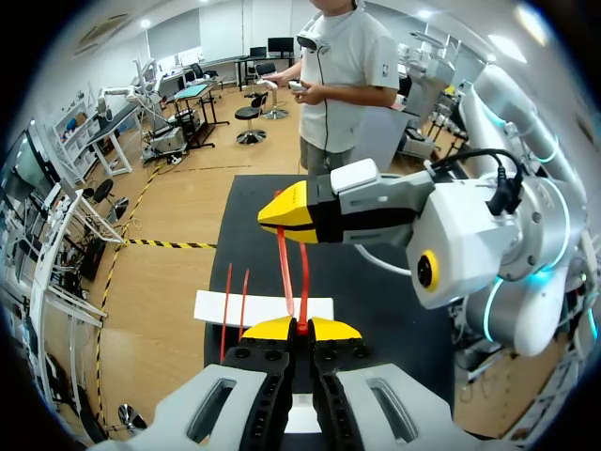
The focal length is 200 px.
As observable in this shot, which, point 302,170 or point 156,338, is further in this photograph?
point 302,170

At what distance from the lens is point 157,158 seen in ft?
6.432

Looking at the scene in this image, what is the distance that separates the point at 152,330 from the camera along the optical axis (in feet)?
3.202

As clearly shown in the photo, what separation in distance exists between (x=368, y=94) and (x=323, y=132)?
0.257 metres

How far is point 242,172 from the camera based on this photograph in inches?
71.74

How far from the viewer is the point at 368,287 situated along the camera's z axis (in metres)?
0.501

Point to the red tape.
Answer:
[286,276]

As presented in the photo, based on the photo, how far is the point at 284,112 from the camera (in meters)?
2.556

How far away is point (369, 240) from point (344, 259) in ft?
1.277

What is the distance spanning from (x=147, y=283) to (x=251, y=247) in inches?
50.59

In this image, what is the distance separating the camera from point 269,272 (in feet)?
1.674

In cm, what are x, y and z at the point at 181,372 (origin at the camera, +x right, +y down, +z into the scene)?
(-80.0, 91.1, 86.1)

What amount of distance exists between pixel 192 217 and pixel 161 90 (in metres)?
4.433

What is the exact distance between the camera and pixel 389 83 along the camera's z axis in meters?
0.461

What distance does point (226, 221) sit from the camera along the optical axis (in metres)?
0.586

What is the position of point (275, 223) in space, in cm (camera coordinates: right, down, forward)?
(-2.3, -0.7, 15.3)

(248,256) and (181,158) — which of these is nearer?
(248,256)

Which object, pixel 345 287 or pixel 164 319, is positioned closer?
pixel 345 287
